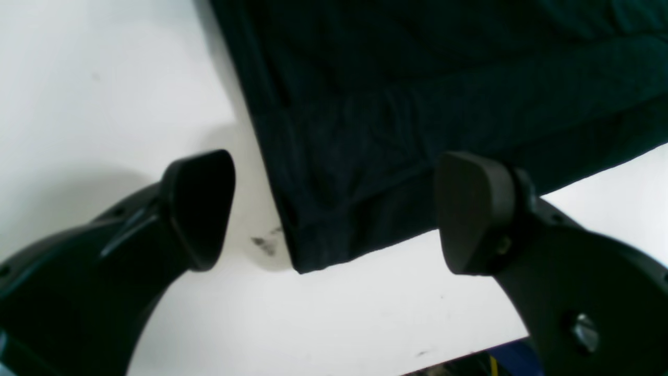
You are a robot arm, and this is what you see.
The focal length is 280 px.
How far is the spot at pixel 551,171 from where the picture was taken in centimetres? 18.4
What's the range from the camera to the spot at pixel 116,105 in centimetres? 15.1
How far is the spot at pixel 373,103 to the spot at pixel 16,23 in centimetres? 19.7
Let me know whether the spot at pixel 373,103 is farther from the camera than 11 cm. yes
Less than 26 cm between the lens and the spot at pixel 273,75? yes
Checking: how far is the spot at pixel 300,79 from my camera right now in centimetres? 15.8
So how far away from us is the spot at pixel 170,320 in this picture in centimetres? 15.2
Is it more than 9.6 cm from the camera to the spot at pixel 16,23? yes
